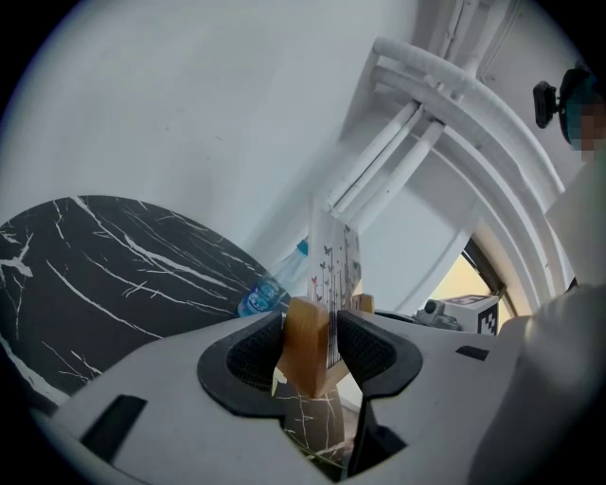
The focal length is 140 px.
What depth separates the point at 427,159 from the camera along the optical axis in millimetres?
716

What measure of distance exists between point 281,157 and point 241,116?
29.0 cm

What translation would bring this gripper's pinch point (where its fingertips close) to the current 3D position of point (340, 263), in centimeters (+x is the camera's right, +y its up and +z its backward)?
(2.2, 3.4, -1.0)

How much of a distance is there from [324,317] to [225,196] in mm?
620

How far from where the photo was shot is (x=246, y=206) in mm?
689

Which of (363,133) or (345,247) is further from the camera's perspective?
(363,133)

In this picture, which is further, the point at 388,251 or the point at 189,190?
the point at 388,251

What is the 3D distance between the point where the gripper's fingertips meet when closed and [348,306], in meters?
0.035

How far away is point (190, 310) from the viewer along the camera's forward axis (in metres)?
0.212

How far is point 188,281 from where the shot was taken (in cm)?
25.6

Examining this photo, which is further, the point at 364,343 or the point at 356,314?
the point at 356,314

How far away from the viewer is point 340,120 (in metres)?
0.720

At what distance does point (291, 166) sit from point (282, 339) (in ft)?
2.626

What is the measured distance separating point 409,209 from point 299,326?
96.7cm

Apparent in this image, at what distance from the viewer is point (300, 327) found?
0.095 meters

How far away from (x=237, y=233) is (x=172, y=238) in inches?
18.18

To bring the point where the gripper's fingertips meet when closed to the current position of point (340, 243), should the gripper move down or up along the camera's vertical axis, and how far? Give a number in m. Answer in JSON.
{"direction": "up", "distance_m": 0.051}

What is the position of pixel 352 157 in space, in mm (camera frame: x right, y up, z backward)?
(316, 560, -850)

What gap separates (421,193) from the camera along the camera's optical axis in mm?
738

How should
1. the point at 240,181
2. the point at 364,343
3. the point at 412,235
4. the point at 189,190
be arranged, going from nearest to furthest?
the point at 364,343, the point at 189,190, the point at 240,181, the point at 412,235

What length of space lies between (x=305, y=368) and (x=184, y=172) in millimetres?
558

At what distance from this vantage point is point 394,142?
591 millimetres

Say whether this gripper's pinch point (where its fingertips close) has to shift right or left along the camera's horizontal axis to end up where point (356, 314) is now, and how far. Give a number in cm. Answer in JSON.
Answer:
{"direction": "right", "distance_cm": 3.1}

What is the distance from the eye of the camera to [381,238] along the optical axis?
31.94 inches

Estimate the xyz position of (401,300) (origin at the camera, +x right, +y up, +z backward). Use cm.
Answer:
(60.4, -37.1, -76.0)

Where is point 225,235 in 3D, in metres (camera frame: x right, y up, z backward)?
(-0.420, 0.033, -0.700)

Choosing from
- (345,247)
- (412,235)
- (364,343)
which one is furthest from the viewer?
(412,235)
